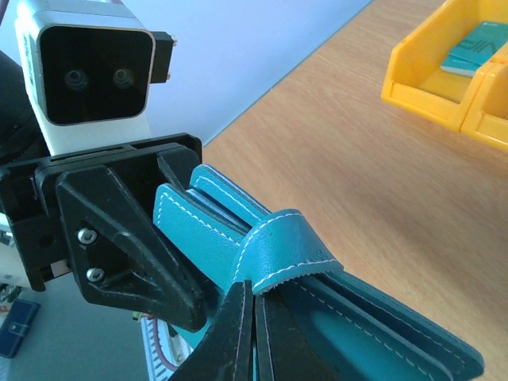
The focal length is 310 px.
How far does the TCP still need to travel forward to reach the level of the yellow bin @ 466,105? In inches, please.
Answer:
10.5
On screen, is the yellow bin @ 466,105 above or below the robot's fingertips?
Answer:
above
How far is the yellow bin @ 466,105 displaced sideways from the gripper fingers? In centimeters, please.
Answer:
right 22.6
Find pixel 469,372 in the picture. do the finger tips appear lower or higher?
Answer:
higher
